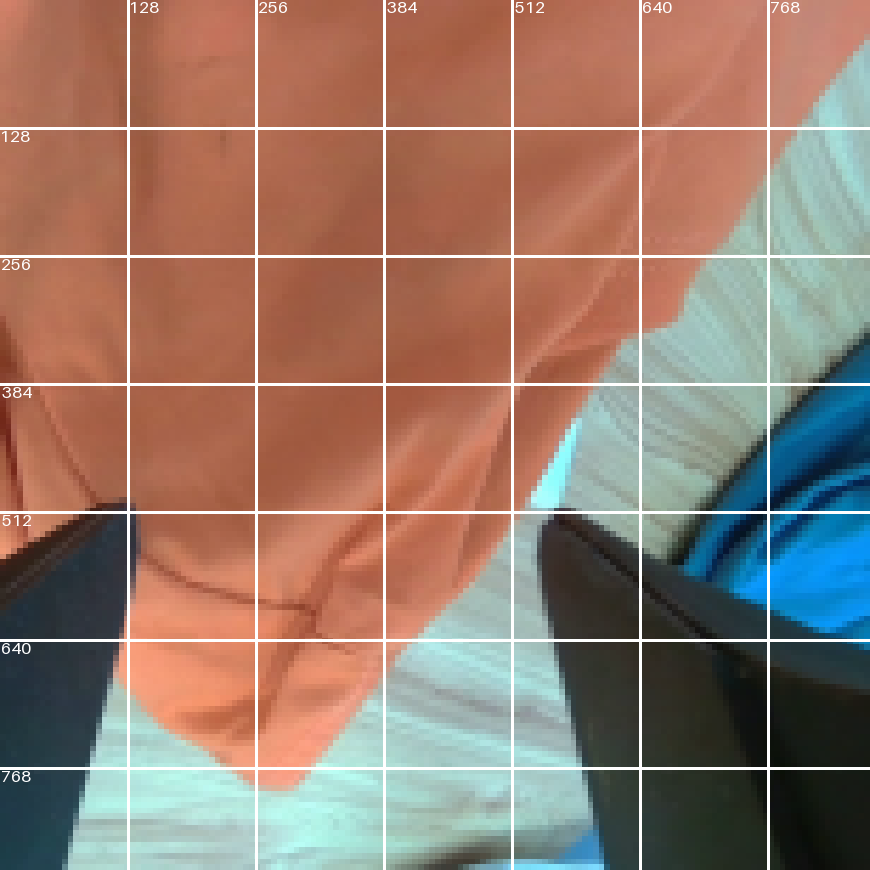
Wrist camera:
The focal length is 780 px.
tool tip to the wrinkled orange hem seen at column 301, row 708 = 3.8 inches
